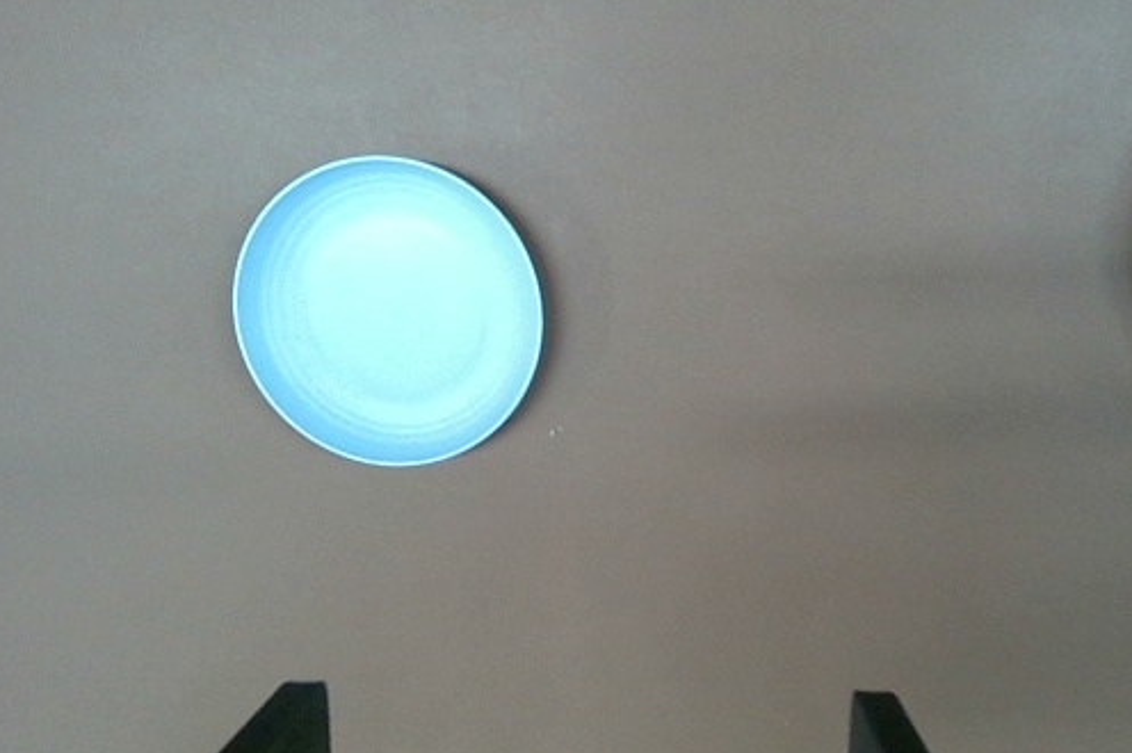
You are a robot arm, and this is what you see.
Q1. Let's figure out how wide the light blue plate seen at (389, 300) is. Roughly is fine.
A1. 0.20 m

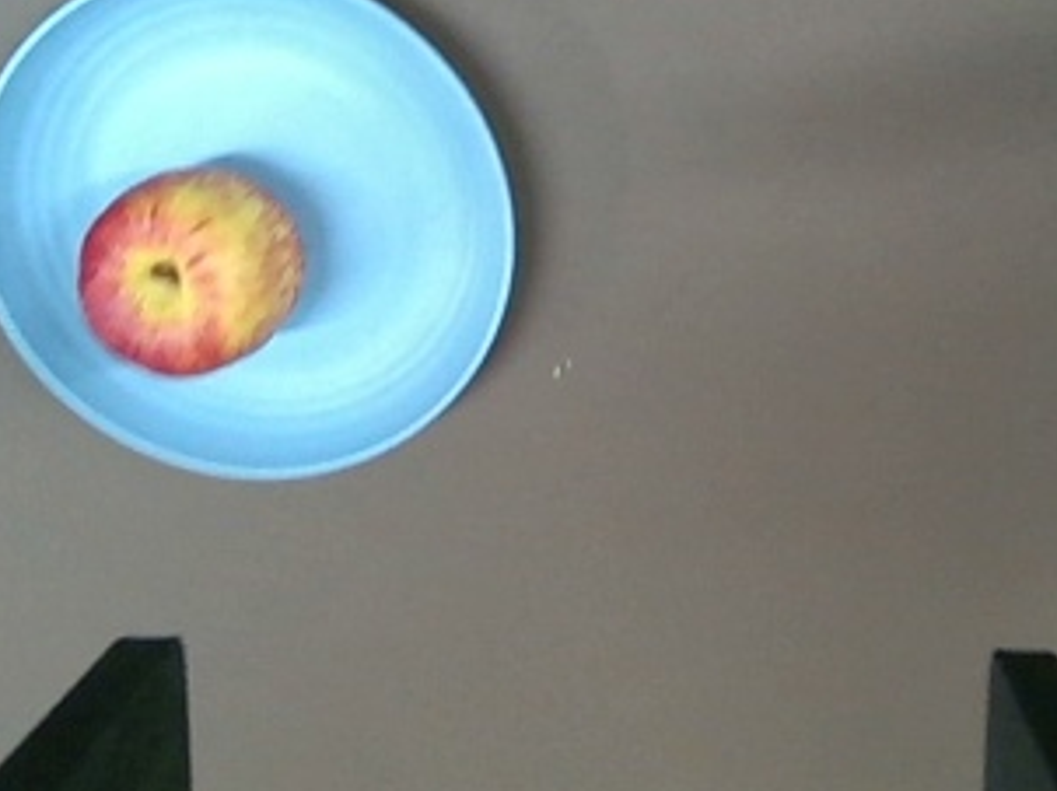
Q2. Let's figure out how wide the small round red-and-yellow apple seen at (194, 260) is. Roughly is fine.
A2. 0.07 m

